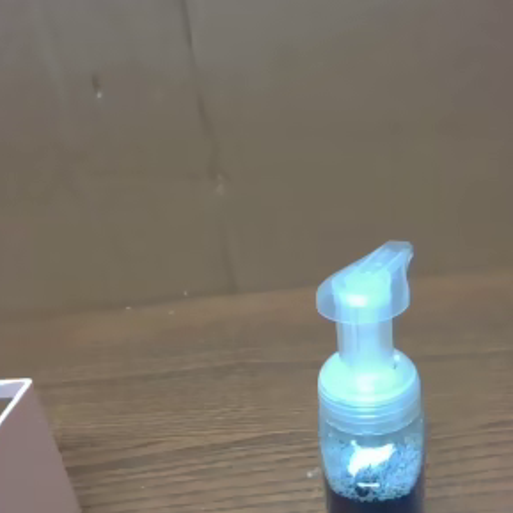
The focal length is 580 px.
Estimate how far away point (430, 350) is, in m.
0.476
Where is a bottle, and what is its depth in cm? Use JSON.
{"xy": [373, 430], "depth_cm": 22.2}
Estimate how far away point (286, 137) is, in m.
0.558
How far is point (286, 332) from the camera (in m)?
0.541
